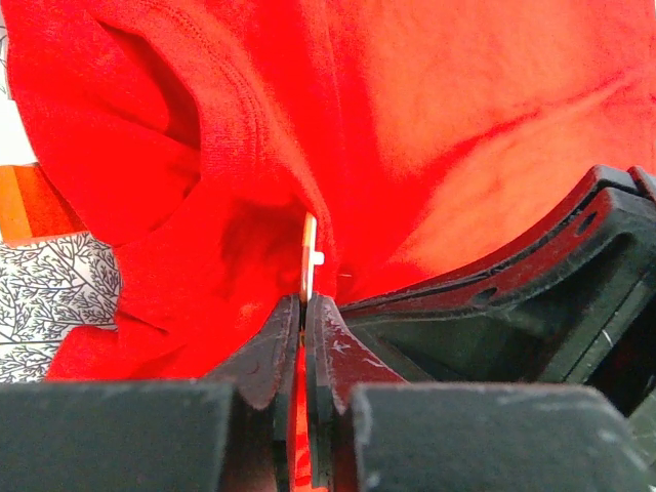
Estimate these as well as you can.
the surface at <420, 150> camera depth (centimetres) ... 26.7
camera-to-surface at <66, 33> distance (centimetres) ... 15.6
which farther the surface at <571, 44> vs the surface at <299, 354> ... surface at <571, 44>
depth reading for the surface at <459, 221> (centimetres) ... 27.9
spatial distance the surface at <420, 150> to the surface at <571, 44> (centimetres) ... 21.1
the surface at <67, 46> camera depth (centimetres) ... 15.6
camera range to the surface at <187, 316> (centimetres) ... 17.0
